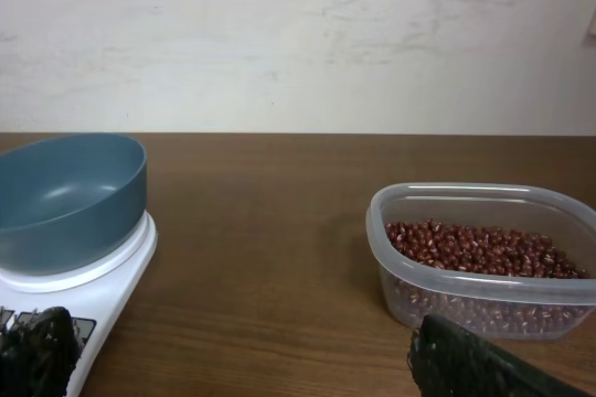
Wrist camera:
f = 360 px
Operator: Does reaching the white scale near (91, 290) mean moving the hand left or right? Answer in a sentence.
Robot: That's left.
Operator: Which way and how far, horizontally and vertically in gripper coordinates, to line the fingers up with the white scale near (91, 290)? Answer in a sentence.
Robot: It's 13.2 cm to the left and 12.2 cm down in the gripper's frame.
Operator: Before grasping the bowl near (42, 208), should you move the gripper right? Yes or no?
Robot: No
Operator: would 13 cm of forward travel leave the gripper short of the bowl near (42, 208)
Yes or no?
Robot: Yes
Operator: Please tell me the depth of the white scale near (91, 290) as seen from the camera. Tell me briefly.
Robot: Around 29.7 cm.
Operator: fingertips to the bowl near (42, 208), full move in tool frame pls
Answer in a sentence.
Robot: Measured from the fingertips in the gripper's own frame, the bowl near (42, 208) lies 21.3 cm to the left, 9.1 cm down and 25.5 cm forward.
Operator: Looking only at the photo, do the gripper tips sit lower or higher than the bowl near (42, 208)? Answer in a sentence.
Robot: In the photo, the gripper tips appear lower than the bowl near (42, 208).
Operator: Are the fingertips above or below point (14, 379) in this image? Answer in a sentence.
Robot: In the image, the fingertips are above point (14, 379).
